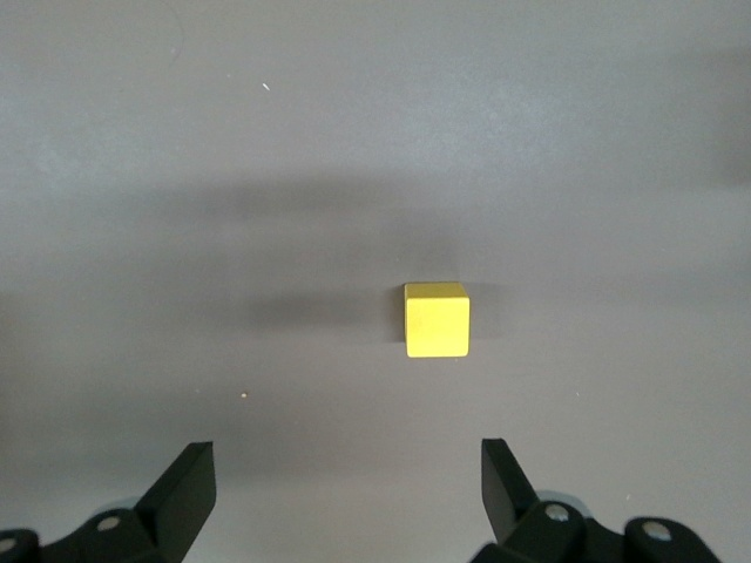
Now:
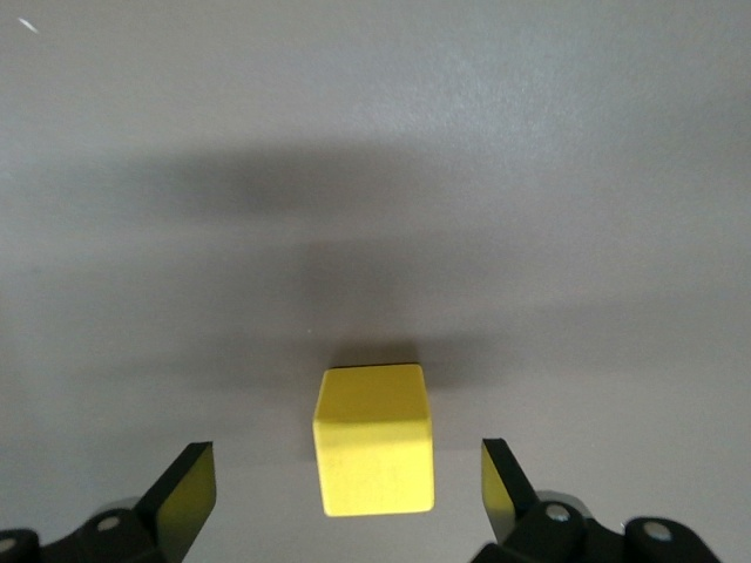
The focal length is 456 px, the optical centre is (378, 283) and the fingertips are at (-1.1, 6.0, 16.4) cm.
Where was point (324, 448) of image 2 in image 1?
[410, 310]
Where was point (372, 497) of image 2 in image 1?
[434, 345]
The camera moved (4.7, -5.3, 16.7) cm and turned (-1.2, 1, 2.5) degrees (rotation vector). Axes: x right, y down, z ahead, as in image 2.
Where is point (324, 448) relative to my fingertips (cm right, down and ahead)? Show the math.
In image 1: (410, 310)
Lens distortion: small
With the camera's turn undone = (410, 310) rotated by (1.2, -1, -2.5) degrees = (403, 299)
Parallax in y = 299 − 448 = -149 px
Pixels from centre = 299 − 283 = 16 px
Depth = (focal length × move down − pixels from centre × move ahead) ÷ parallax = (456 × (-5.3) − 16 × 16.7) ÷ (-149) = (-2416.8 − 267.2) ÷ (-149) = -2684 ÷ (-149) = 18.0 cm
Right of the camera = (x − centre x) × depth ÷ focal length = (324 − 378) × 18.0 ÷ 456 = -2.1 cm
Down from the camera = (y − centre y) × depth ÷ focal length = (448 − 283) × 18.0 ÷ 456 = 6.5 cm
Offset = (right, down, depth) − fingertips = (-2.1, 6.5, 18.0) − (-1.1, 6.0, 16.4) = (-1.0, 0.5, 1.6) cm
Is that point where the fingertips would close? no
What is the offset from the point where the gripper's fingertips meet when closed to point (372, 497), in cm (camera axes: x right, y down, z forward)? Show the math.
In image 1: (434, 345)
Lens distortion: small
With the camera's turn undone = (434, 345) rotated by (1.2, -1, -2.5) degrees = (428, 333)
Parallax in y = 333 − 497 = -164 px
Pixels from centre = 333 − 283 = 50 px
Depth = (focal length × move down − pixels from centre × move ahead) ÷ parallax = (456 × (-5.3) − 50 × 16.7) ÷ (-164) = (-2416.8 − 835) ÷ (-164) = -3251.8 ÷ (-164) = 19.8 cm
Right of the camera ≈ -0.3 cm
Down from the camera ≈ 9.5 cm
Offset = (right, down, depth) − fingertips = (-0.3, 9.5, 19.8) − (-1.1, 6.0, 16.4) = (0.8, 3.5, 3.4) cm
Is that point where the fingertips would close? no
